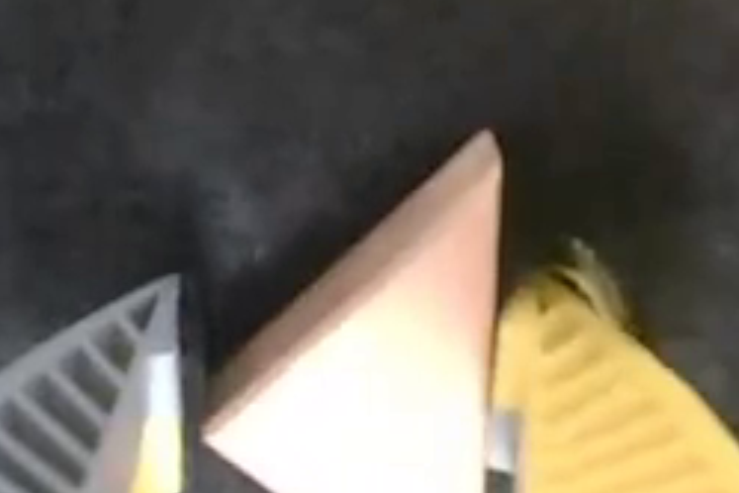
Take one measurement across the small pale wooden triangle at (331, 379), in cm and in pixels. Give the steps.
True size ≈ 2.3 cm
Edges: (224, 373), (487, 388)
Size in pixels = √((487 - 224)² + (388 - 373)²) = 263 px
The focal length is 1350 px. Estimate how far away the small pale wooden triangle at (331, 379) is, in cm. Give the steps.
Depth = focal length · true size / size in pixels = 1350 · 2.3 / 263 = 11.8 cm
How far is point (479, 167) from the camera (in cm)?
10.8
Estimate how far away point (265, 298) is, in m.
0.117
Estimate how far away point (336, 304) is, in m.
0.112
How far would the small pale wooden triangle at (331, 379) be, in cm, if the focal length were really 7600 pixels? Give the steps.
Depth = focal length · true size / size in pixels = 7600 · 2.3 / 263 = 66.5 cm
